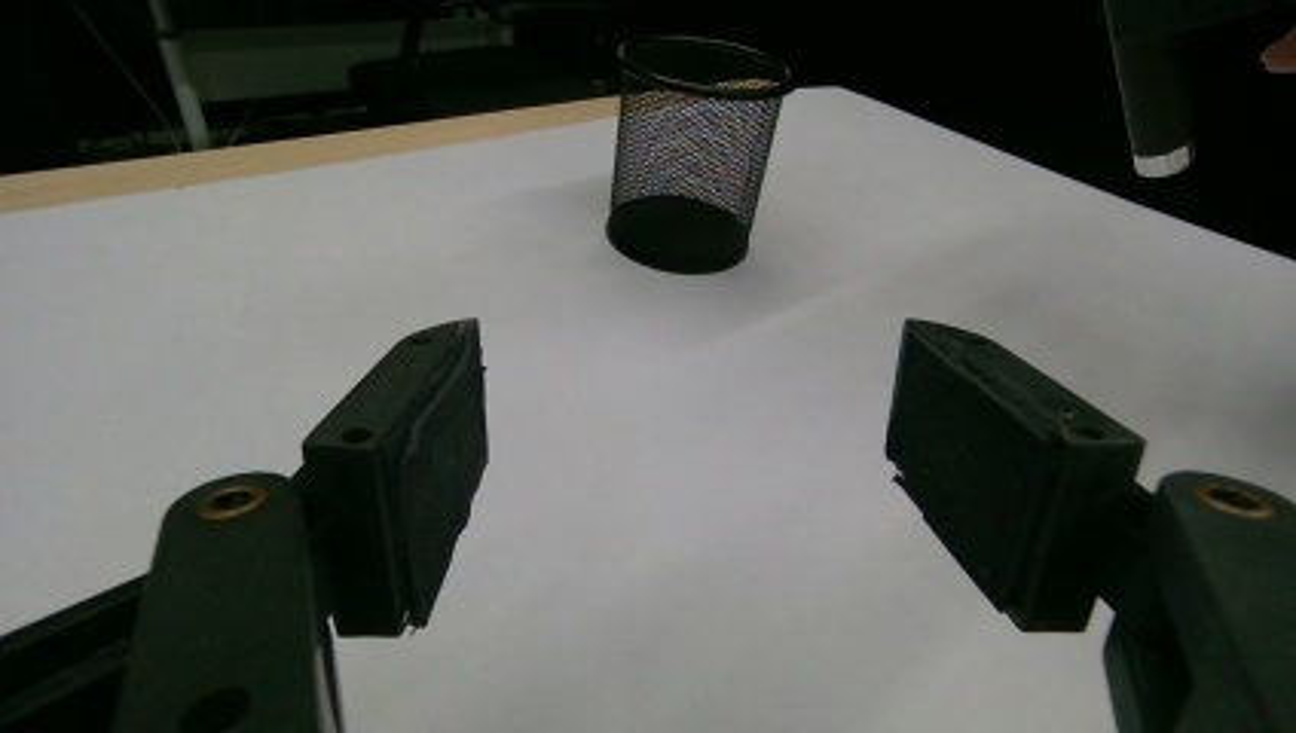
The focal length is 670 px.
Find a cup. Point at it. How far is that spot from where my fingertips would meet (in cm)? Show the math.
Where the fingertips would meet: at (706, 378), depth: about 11.2 cm
Cup: at (683, 221), depth: about 34.1 cm
Forward = object depth - fingertip depth = 34.1 - 11.2 = 22.9 cm
Right of the fingertips: about 0.9 cm
Down from the fingertips: about -7.7 cm
Distance = sqrt(forward^2 + right^2 + down^2) = sqrt(22.9^2 + 0.9^2 + (-7.7)^2) = 24.2 cm
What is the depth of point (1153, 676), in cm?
6.3
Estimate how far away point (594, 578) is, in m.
0.210
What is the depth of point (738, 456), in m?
0.260
